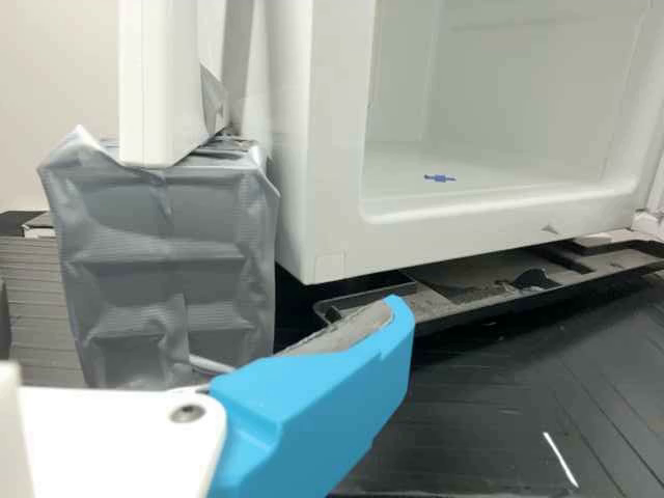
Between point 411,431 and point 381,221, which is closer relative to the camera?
point 411,431

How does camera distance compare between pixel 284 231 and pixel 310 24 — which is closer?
pixel 310 24

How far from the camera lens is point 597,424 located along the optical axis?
0.231 meters

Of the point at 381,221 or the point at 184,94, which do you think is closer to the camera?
the point at 184,94

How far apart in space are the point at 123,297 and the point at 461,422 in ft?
0.566

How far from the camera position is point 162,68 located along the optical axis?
0.184 m

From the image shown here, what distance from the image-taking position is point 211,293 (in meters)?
0.217

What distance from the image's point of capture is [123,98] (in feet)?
0.597

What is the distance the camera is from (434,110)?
1.703ft

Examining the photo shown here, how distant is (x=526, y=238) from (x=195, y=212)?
23.7 centimetres

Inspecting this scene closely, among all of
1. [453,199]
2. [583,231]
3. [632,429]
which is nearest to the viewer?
[632,429]

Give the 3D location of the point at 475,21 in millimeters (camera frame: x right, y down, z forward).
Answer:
(141, -231, 463)

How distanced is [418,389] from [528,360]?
0.079 meters

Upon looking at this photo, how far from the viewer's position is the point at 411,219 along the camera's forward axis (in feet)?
0.887

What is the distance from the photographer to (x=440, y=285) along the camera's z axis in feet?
1.083

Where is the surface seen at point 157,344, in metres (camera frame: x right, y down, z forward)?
(-0.088, 0.048, 0.224)

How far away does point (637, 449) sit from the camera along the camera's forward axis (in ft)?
0.711

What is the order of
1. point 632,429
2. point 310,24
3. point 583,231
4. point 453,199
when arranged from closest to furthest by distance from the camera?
point 310,24
point 632,429
point 453,199
point 583,231

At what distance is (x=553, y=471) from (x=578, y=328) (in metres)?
0.140

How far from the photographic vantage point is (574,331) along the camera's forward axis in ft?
1.018

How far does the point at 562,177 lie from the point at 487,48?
0.522 feet

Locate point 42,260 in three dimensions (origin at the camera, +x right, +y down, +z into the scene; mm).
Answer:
(-239, 10, 371)

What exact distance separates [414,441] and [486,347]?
0.322ft
